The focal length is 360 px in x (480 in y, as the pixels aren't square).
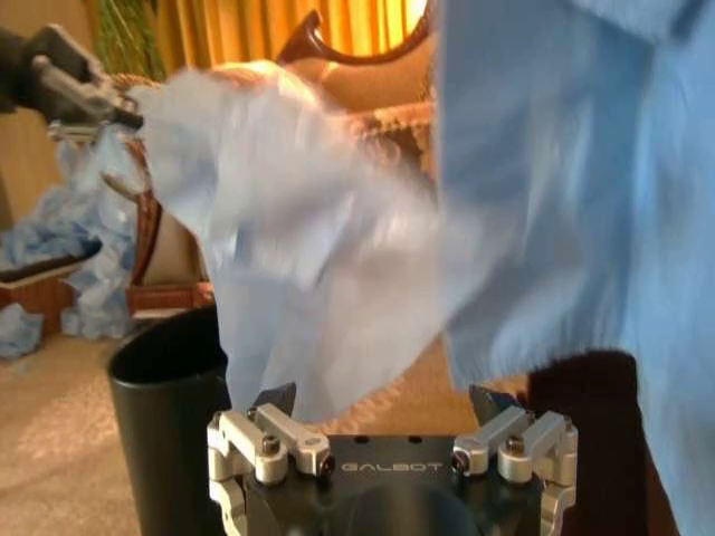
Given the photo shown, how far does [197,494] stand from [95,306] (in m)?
1.08

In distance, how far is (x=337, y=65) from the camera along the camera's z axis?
5.852ft

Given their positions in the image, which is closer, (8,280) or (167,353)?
(167,353)

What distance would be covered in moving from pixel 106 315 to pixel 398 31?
1.99 m

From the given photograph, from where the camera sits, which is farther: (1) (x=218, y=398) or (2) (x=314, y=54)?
(2) (x=314, y=54)

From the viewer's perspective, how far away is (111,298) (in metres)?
1.25

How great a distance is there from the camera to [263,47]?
2.54m

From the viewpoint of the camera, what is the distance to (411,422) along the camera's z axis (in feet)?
2.44

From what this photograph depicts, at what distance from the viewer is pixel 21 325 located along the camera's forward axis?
1.21 metres

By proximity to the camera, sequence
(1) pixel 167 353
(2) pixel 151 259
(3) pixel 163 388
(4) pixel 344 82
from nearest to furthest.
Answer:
(3) pixel 163 388, (1) pixel 167 353, (2) pixel 151 259, (4) pixel 344 82

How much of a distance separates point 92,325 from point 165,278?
0.37 m

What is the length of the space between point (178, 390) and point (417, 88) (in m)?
1.55

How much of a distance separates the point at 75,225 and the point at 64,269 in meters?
0.14

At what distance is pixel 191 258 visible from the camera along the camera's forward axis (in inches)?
43.18

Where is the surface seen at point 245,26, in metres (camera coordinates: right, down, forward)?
(-0.804, -1.300, 2.516)

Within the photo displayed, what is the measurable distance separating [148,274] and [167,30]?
204.9 centimetres

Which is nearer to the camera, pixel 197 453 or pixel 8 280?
pixel 197 453

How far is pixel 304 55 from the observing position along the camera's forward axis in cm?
182.9

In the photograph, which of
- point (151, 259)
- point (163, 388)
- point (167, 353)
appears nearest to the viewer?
point (163, 388)

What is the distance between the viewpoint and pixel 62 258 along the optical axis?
140.9 cm

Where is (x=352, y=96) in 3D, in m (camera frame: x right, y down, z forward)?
(-0.040, -0.639, 1.730)

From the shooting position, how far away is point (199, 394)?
400 mm

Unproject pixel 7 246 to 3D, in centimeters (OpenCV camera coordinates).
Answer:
(-135.1, -8.3, 138.1)
